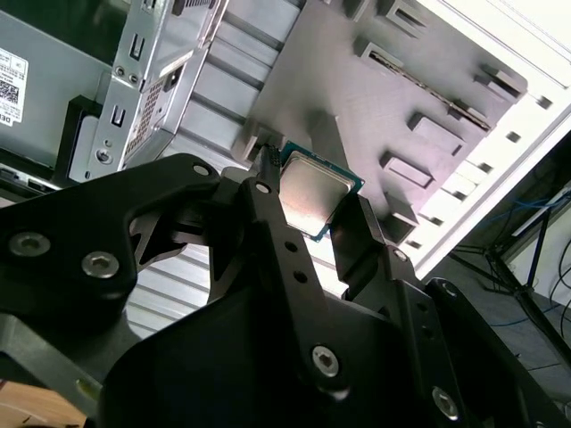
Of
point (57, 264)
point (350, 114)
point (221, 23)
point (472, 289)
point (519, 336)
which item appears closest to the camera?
point (57, 264)

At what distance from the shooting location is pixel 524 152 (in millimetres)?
372

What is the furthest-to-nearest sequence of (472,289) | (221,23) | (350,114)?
(472,289) > (350,114) > (221,23)

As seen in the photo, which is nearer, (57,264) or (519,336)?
(57,264)

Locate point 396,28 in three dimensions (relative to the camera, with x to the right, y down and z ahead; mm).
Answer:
(98, -160, 305)

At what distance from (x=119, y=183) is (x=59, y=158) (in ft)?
0.455

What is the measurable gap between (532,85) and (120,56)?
0.360m

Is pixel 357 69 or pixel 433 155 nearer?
pixel 357 69

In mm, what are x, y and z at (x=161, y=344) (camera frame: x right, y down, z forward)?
(-22, 24, 63)

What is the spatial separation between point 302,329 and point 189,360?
0.022 metres

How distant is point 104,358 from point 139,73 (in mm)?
148

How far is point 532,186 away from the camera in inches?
52.05

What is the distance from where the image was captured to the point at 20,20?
0.570 feet

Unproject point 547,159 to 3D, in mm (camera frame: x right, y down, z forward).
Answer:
(947, -187, 1259)

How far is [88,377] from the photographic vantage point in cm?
6.1

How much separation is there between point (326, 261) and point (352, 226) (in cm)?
31.6

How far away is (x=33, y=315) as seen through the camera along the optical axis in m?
0.064

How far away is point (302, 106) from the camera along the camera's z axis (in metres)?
0.344

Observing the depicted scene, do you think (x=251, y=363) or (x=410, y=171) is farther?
(x=410, y=171)

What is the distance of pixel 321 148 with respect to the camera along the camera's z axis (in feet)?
1.000

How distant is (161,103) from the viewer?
308 millimetres

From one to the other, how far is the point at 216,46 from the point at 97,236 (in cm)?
29.5

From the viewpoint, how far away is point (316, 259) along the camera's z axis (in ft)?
1.492
